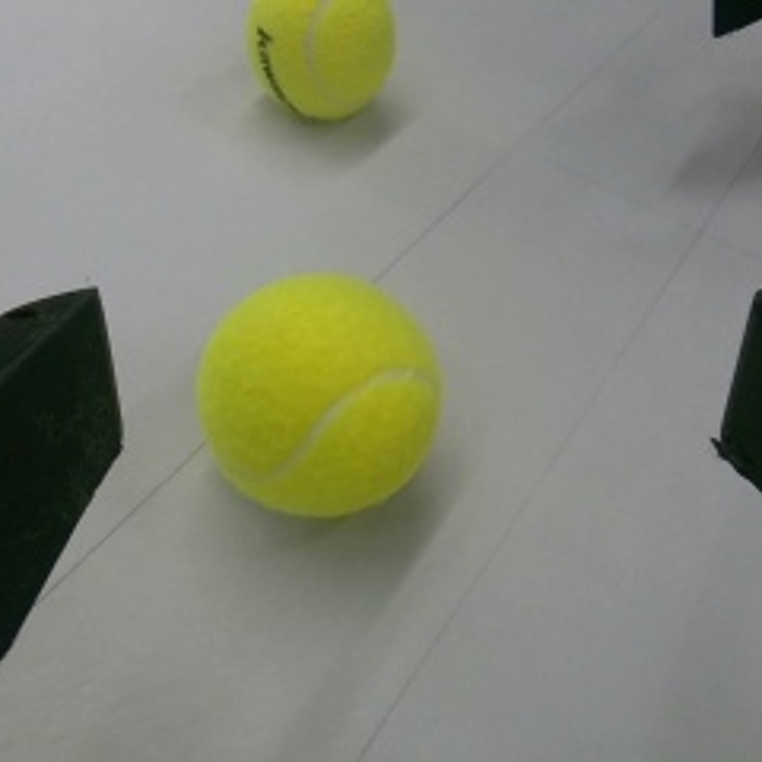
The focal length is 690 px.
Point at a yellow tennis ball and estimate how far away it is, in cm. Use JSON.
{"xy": [319, 385], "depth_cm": 16.2}
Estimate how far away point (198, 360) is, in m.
0.238
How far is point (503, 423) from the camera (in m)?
0.232
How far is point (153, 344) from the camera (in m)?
0.241
